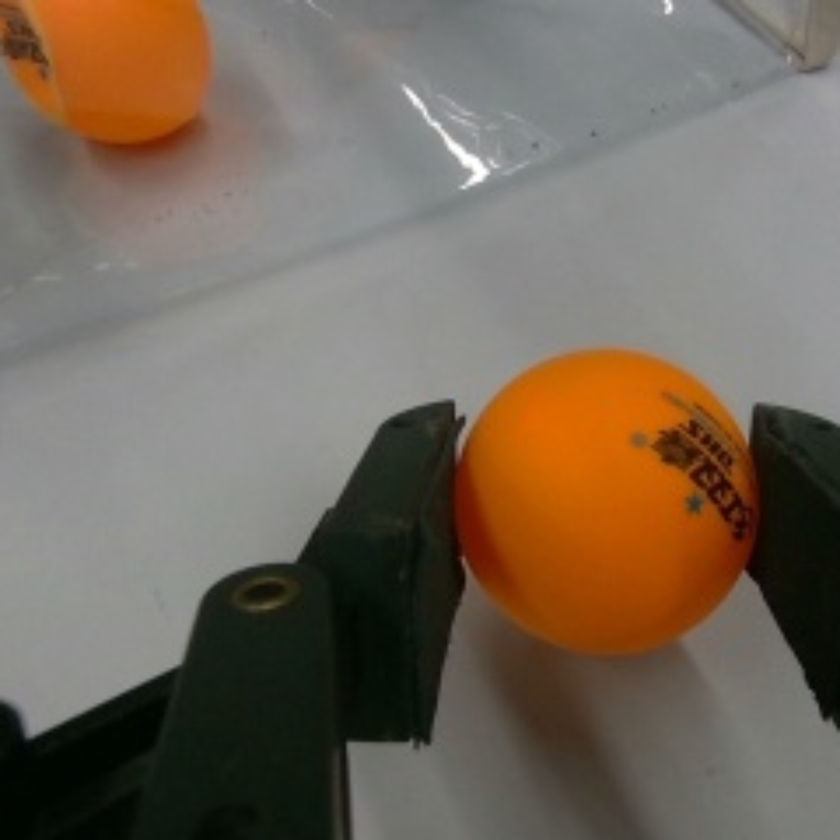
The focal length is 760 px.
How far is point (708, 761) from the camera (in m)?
0.115
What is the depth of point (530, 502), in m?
0.080
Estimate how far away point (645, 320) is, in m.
0.157
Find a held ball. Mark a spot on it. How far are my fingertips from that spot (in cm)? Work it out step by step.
Where the fingertips would meet: at (600, 476), depth ≈ 11.2 cm
Held ball: at (603, 502), depth ≈ 7.6 cm
Ahead = object depth - fingertip depth = 7.6 - 11.2 = -3.6 cm
Right of the fingertips ≈ -0.3 cm
Down from the fingertips ≈ 0.0 cm
Straight-line distance = √(ahead² + right² + down²) = √((-3.6)² + (-0.3)² + 0.0²) = 3.6 cm
